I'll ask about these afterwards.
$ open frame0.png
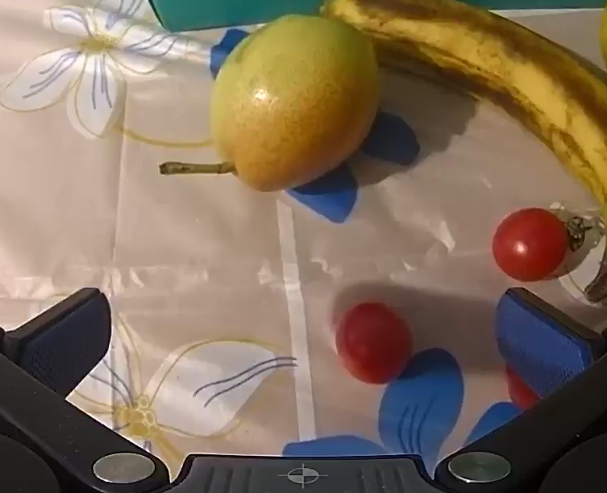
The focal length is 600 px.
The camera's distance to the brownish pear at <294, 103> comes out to 19 cm.
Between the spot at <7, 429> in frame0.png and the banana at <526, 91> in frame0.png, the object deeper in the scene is the banana at <526, 91> in frame0.png.
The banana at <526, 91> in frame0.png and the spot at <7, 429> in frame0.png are 20 cm apart.
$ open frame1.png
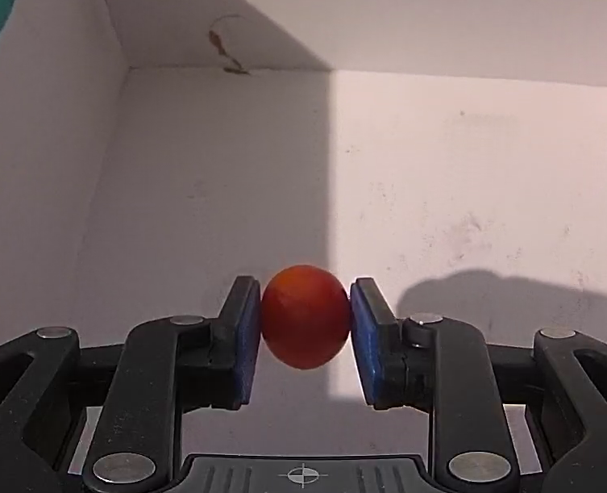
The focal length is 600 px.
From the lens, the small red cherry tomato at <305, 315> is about 13 cm away.
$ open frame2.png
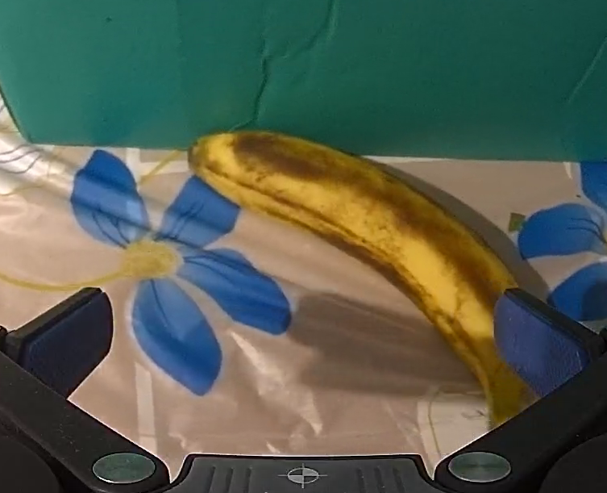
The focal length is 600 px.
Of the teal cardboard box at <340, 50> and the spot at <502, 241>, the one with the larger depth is the spot at <502, 241>.
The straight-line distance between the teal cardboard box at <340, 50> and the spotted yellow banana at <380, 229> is 6 cm.
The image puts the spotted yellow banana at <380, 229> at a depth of 21 cm.
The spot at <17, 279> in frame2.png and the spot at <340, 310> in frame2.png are 12 cm apart.
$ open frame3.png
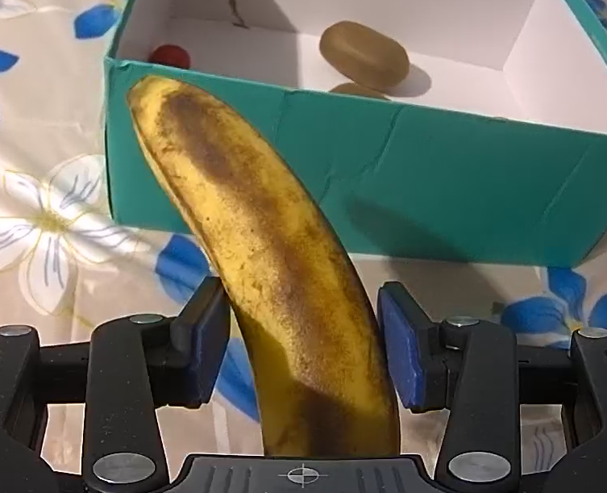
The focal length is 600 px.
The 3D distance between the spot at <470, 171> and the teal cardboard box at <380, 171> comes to 4 cm.
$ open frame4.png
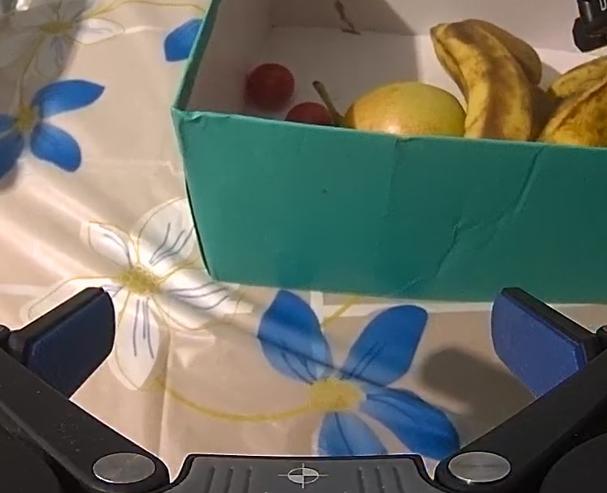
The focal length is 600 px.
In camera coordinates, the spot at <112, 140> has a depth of 34 cm.
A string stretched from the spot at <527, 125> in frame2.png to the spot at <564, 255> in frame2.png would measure 6 cm.
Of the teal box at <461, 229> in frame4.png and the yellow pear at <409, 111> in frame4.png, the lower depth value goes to the teal box.
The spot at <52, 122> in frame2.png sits 23 cm from the camera.
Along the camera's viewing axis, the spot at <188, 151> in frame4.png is 21 cm out.
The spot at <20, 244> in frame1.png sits 19 cm from the camera.
